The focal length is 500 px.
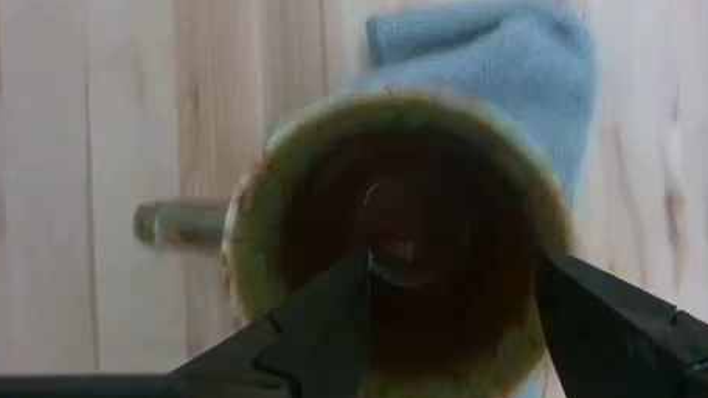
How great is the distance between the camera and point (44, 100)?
0.882 ft

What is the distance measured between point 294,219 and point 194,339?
0.119 m

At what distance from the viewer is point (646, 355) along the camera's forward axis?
0.063 meters

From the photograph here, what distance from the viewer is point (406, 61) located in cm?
23.8

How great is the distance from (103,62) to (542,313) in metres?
0.253

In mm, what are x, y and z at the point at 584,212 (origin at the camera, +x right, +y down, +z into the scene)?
(121, 7, 253)

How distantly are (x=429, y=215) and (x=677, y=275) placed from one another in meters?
0.137

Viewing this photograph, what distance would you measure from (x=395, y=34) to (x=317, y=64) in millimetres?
47

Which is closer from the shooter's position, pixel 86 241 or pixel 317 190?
pixel 317 190

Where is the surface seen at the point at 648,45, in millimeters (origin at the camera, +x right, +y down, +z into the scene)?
(157, -82, 251)

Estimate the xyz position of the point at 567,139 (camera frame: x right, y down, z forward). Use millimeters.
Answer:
(101, -28, 229)

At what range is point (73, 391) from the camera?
0.125 feet

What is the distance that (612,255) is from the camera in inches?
9.93

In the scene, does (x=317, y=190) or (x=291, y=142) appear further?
(x=317, y=190)

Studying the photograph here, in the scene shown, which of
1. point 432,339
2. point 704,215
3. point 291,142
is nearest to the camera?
point 291,142

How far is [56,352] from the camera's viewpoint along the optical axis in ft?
0.882

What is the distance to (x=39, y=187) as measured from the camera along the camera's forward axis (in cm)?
26.9

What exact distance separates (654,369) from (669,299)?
23.0 centimetres

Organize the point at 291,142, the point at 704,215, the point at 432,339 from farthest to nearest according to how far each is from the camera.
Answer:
the point at 704,215 > the point at 432,339 > the point at 291,142

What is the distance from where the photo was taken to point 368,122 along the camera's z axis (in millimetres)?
155

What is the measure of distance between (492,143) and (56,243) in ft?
0.753

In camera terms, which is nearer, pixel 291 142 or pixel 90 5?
pixel 291 142

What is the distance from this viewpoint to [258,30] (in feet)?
0.863
